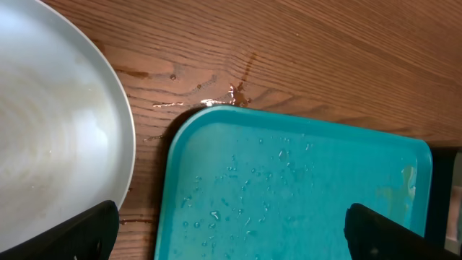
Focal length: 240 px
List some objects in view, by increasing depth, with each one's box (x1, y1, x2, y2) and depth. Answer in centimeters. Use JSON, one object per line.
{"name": "white plate", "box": [0, 0, 135, 251], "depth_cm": 16.1}
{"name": "teal plastic tray", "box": [154, 106, 432, 260], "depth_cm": 23.0}

